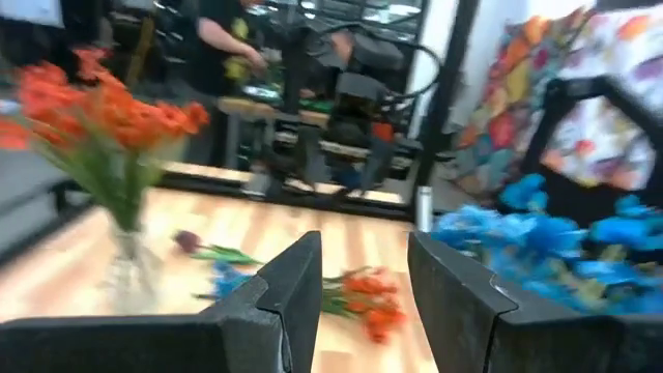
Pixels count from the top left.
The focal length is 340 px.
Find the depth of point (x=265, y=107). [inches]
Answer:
Somewhere near 81.3 inches.
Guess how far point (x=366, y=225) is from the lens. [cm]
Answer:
84.8 centimetres or so.
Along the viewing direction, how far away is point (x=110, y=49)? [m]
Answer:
I'd say 3.980 metres.
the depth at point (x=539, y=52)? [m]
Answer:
2.724 metres or so.
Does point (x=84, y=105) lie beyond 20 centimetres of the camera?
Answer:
yep
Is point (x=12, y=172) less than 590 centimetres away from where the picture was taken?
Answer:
yep
